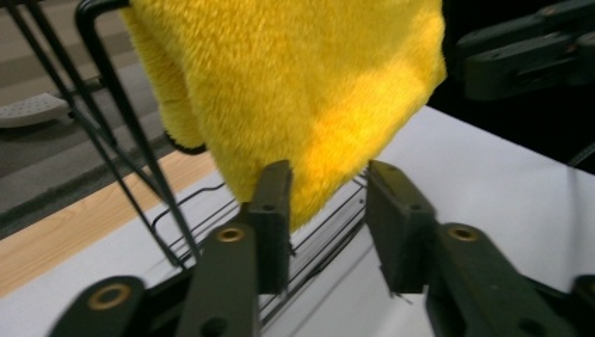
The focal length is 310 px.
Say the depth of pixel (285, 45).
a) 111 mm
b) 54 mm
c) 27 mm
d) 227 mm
a) 111 mm

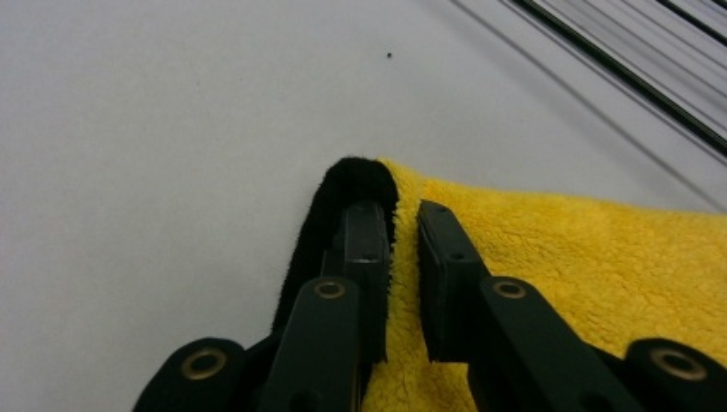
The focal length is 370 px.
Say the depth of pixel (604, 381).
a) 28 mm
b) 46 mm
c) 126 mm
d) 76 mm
b) 46 mm

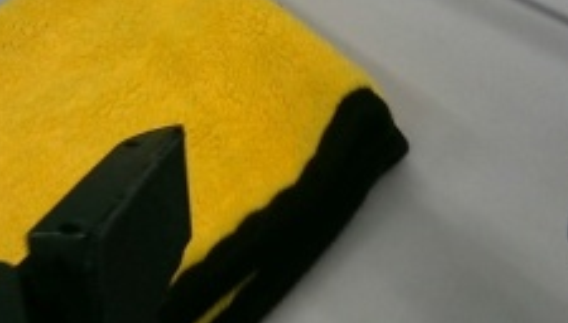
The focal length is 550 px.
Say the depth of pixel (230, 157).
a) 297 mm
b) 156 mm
b) 156 mm

